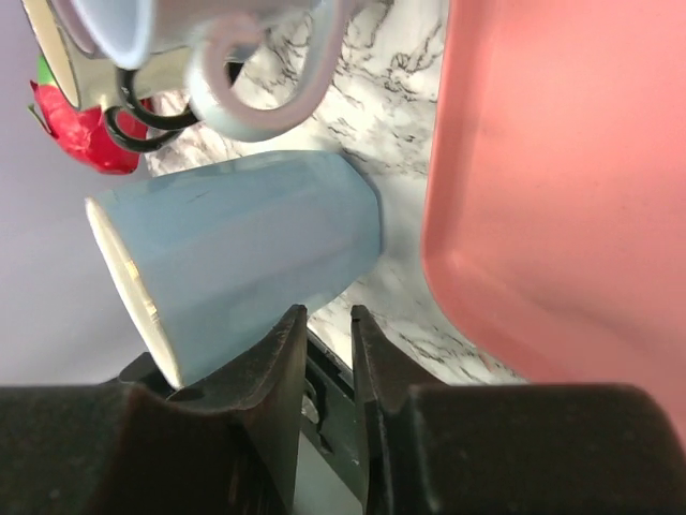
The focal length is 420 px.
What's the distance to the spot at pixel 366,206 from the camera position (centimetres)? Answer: 19.4 centimetres
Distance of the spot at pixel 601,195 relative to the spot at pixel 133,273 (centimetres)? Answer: 14.2 centimetres
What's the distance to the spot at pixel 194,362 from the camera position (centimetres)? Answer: 14.6 centimetres
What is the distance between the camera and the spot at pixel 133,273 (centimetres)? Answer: 13.0 centimetres
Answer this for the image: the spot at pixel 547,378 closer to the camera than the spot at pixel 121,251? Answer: no
